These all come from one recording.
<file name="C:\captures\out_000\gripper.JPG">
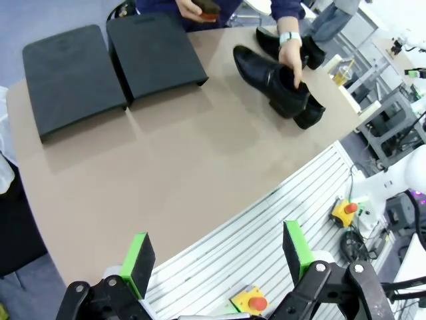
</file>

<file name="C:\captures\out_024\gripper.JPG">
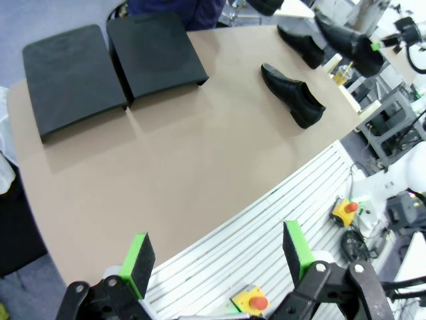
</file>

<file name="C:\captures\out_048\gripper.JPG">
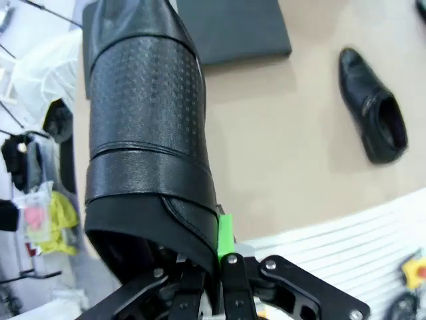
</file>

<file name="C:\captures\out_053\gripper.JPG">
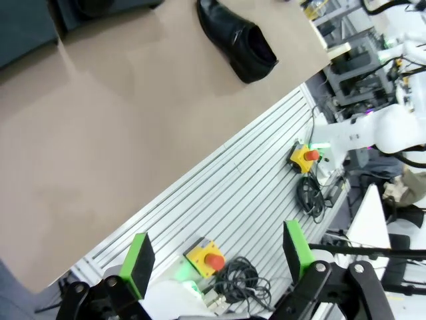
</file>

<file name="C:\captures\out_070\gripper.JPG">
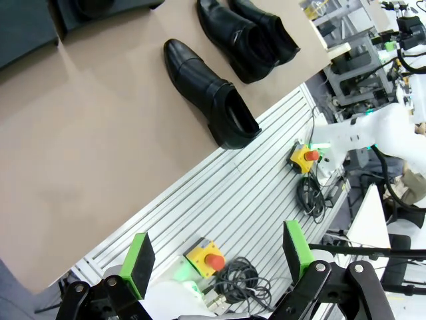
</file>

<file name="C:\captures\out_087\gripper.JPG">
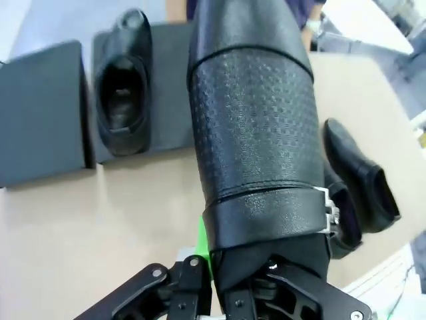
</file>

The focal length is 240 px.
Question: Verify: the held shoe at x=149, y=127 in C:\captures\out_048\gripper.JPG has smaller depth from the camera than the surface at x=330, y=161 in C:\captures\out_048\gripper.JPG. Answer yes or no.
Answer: Yes

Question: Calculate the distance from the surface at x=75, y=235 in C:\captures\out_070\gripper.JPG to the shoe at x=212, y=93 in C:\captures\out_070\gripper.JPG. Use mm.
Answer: ~356 mm

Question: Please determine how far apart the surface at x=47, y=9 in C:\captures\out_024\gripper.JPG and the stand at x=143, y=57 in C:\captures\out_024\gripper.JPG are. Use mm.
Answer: They're about 2266 mm apart.

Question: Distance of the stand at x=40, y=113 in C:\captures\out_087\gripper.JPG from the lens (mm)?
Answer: 330 mm.

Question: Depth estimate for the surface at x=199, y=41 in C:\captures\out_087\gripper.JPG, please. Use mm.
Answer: I'd say 117 mm.

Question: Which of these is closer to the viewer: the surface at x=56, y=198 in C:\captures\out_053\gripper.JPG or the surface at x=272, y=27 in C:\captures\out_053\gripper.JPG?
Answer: The surface at x=56, y=198 in C:\captures\out_053\gripper.JPG is closer to the camera.

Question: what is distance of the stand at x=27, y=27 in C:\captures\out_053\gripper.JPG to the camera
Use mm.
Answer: Depth: 259 mm.

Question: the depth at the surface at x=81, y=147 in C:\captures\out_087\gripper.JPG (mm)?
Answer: 344 mm, roughly.

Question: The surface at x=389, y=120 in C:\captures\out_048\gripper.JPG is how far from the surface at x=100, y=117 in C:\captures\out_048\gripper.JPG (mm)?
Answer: Around 494 mm.

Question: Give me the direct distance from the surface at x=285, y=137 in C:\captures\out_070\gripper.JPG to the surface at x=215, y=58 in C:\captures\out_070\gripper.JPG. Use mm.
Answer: About 427 mm, straight-line.

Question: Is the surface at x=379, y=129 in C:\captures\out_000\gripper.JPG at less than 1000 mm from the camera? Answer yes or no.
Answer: No

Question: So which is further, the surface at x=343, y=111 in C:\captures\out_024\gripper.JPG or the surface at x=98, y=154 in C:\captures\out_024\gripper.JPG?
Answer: The surface at x=343, y=111 in C:\captures\out_024\gripper.JPG lies farther out.

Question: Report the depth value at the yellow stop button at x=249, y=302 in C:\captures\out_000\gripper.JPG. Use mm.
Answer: Around 544 mm.

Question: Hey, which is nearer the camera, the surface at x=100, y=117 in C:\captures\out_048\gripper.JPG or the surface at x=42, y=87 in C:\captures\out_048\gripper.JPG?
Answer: The surface at x=100, y=117 in C:\captures\out_048\gripper.JPG.

